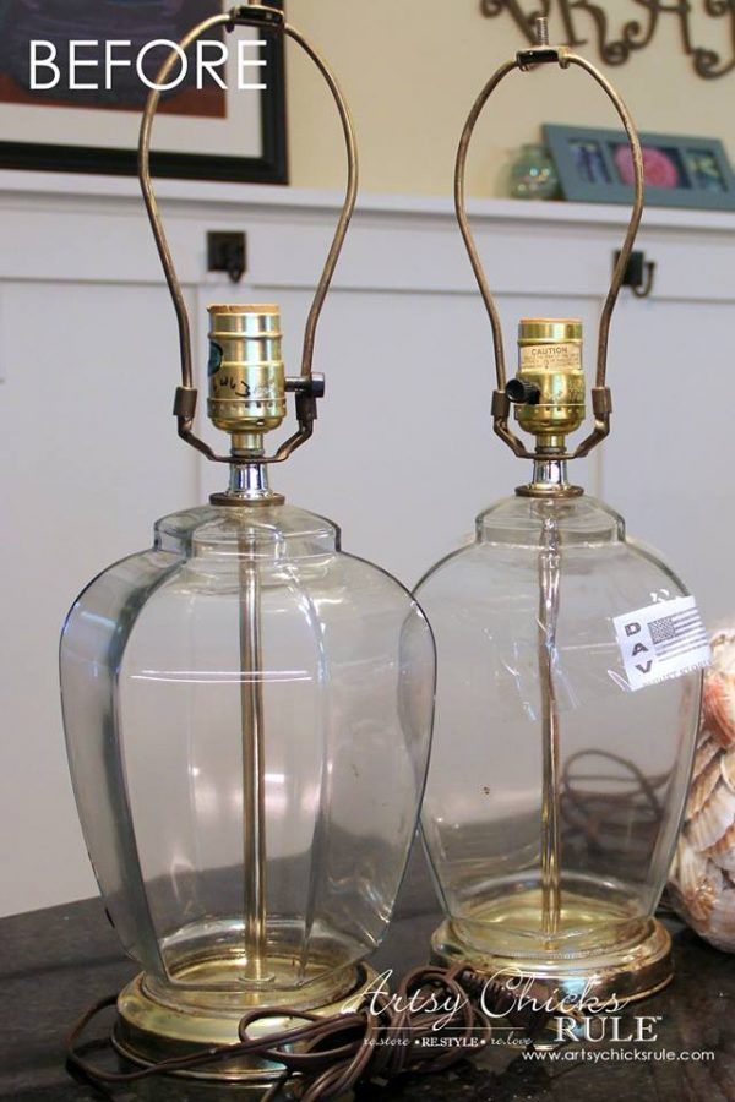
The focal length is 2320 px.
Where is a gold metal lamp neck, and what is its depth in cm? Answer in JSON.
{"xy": [550, 333], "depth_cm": 123.8}
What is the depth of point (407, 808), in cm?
117.7
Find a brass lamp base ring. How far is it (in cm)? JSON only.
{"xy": [207, 1030], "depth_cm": 114.0}
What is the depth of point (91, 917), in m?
1.35
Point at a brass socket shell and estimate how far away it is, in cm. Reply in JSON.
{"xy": [246, 369], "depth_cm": 115.0}
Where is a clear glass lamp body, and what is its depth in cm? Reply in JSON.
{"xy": [197, 754], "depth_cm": 113.7}
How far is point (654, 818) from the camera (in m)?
1.24
